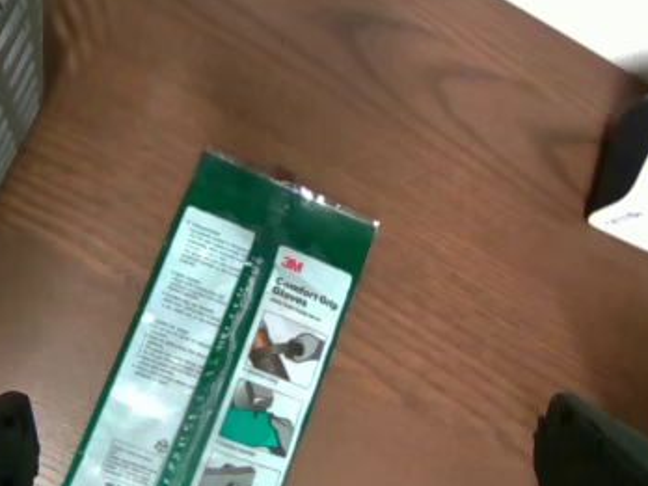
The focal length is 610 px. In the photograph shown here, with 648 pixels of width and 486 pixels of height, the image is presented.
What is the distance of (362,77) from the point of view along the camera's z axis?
480mm

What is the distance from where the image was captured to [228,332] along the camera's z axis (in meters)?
0.41

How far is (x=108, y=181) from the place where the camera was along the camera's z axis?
1.345 ft

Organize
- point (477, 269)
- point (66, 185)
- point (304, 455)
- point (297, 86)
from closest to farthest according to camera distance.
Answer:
point (66, 185) < point (304, 455) < point (297, 86) < point (477, 269)

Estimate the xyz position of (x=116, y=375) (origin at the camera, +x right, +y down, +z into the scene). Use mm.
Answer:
(-136, 86, 392)

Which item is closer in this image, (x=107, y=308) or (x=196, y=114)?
(x=107, y=308)

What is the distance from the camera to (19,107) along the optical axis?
11.69 inches

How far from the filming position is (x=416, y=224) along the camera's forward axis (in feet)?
1.57

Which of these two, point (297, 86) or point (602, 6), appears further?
point (602, 6)

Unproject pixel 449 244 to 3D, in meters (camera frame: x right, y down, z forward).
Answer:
(0.098, 0.001, 0.488)

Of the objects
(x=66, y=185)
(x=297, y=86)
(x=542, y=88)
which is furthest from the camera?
(x=542, y=88)

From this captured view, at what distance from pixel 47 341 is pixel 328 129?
252 mm

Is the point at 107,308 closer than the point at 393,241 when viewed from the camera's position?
Yes

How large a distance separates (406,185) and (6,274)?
297 mm

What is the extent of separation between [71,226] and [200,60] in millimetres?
153

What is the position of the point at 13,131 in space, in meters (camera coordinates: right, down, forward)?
(-0.168, -0.061, 0.314)

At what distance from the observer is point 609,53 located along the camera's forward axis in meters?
0.55

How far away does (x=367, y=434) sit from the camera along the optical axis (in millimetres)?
449

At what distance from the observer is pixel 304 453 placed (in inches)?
17.06

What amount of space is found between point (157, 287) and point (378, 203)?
0.18m

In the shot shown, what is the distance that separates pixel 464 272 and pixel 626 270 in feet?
0.51

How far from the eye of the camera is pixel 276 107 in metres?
0.46

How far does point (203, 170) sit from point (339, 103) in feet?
0.40
